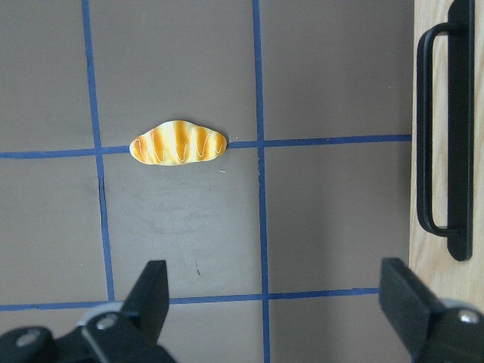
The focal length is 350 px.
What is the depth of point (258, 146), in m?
0.523
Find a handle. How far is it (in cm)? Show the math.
Pixel: (459, 28)
Edge pixels: (444, 237), (445, 22)
Apparent span = √((445 - 444)² + (237 - 22)²) = 215 px
Actual span ≈ 17.7 cm
Depth = focal length · actual span / apparent span = 350 · 17.7 / 215 = 28.8 cm
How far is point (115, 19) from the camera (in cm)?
49.5
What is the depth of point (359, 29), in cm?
50.3
